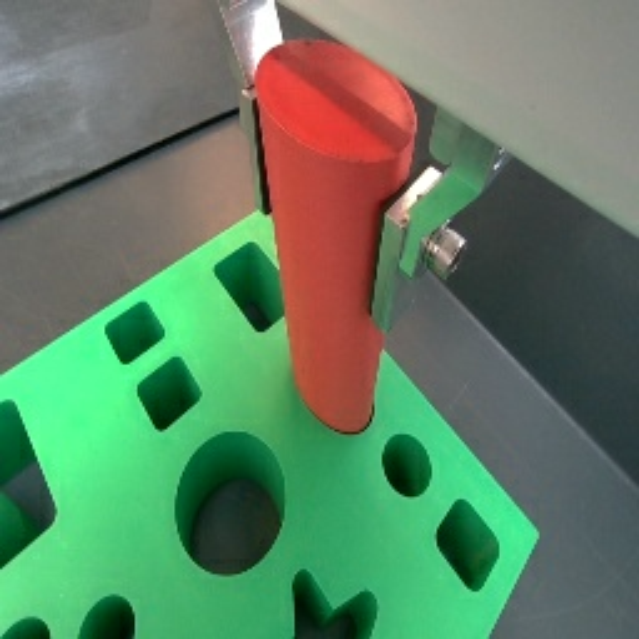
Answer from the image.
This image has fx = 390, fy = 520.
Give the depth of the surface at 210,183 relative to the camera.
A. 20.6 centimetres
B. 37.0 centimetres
B.
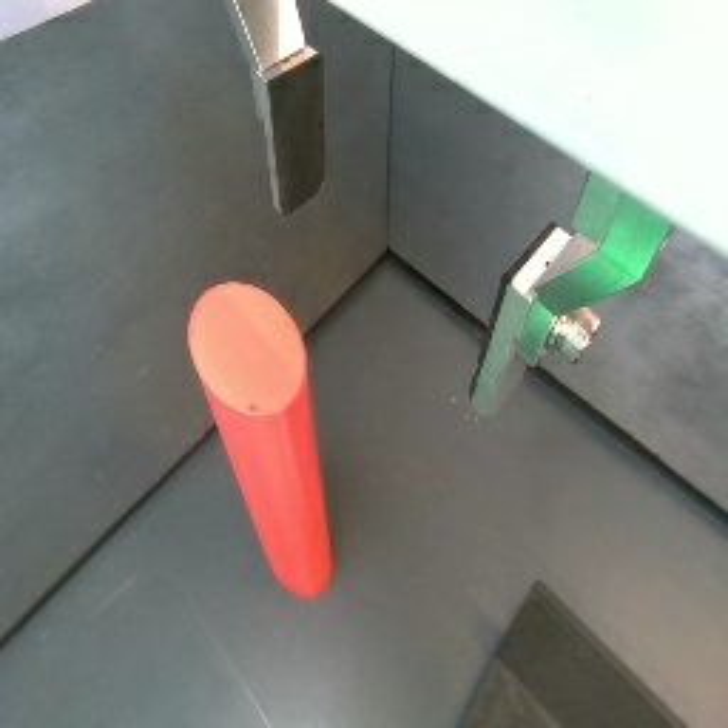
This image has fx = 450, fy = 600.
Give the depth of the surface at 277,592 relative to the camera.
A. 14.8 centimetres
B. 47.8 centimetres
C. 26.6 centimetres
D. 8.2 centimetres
C.
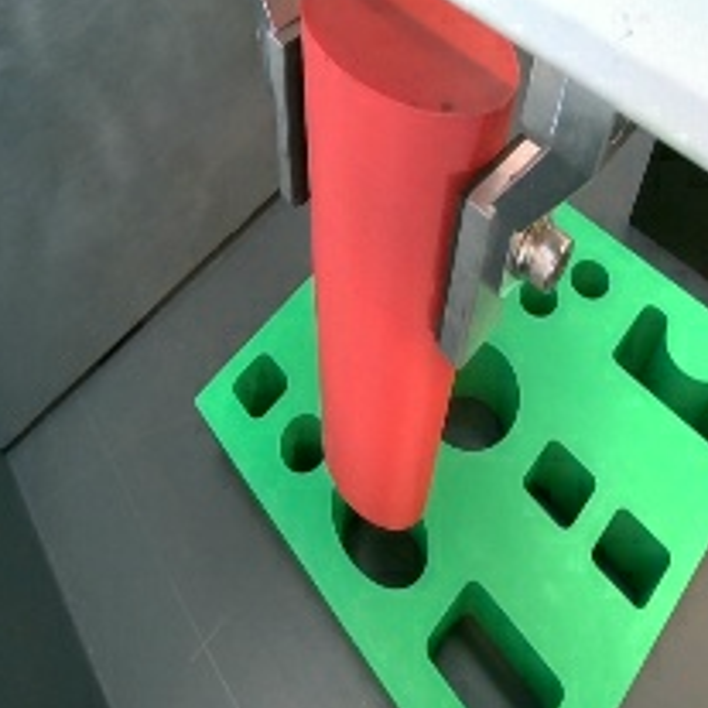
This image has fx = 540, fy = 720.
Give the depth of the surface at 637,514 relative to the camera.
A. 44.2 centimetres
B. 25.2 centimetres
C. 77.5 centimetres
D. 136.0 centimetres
B.
